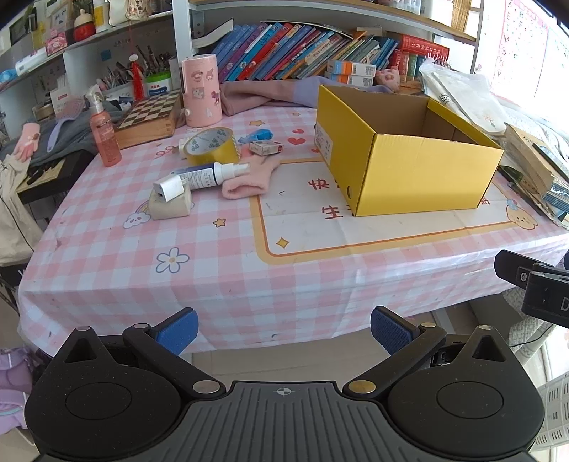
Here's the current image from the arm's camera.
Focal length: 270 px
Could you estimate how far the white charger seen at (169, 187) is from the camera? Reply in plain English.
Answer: Around 11.8 in.
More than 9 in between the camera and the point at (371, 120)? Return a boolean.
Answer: True
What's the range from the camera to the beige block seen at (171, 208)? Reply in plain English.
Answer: 12.4 in.
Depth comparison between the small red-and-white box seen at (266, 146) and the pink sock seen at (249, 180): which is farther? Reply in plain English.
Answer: The small red-and-white box is farther.
